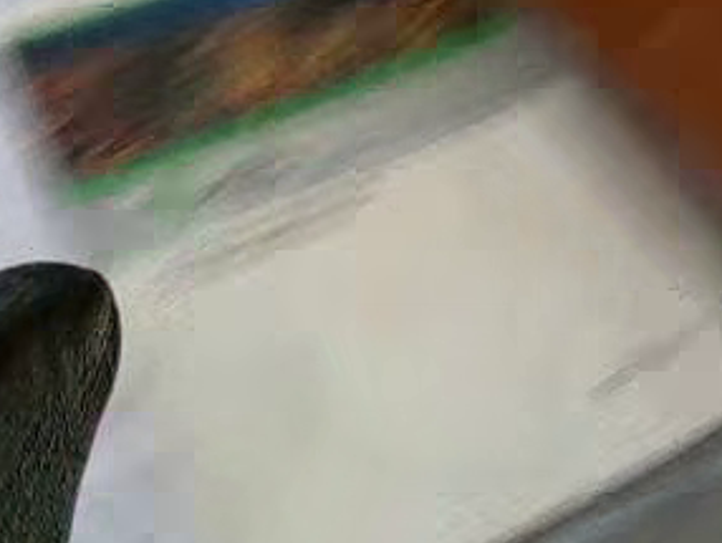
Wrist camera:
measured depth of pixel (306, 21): 42.9 centimetres
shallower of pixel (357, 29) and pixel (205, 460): pixel (205, 460)
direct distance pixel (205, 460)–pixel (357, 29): 19.3 centimetres
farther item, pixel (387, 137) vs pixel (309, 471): pixel (387, 137)
